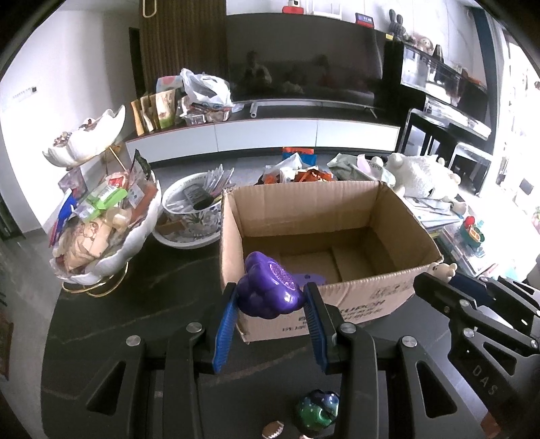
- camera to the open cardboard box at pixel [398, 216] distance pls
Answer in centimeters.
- about 24.3 centimeters
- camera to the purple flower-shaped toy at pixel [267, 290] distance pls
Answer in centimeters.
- about 9.4 centimeters
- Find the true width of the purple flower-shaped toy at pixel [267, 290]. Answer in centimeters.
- about 3.5 centimeters
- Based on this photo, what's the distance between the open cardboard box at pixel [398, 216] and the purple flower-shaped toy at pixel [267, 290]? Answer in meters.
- about 0.235 meters
